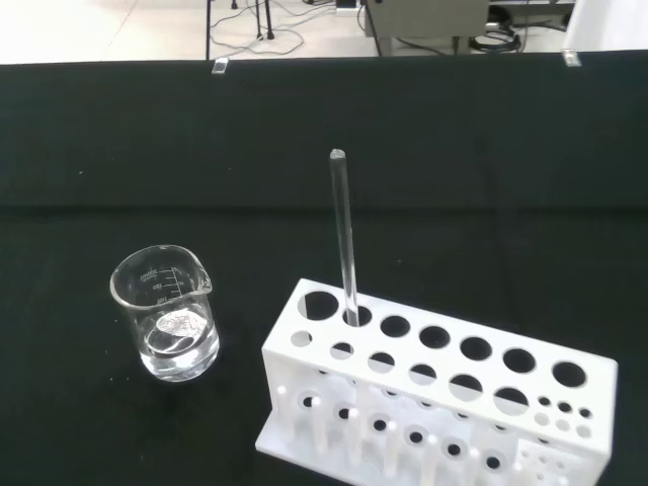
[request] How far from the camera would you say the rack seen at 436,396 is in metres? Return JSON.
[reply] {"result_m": 0.396}
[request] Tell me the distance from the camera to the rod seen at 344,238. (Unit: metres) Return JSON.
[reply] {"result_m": 0.376}
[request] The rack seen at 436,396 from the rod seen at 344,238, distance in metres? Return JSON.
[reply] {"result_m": 0.119}
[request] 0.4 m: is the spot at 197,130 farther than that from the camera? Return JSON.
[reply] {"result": true}
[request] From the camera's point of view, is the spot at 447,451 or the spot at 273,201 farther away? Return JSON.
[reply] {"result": "spot at 273,201"}
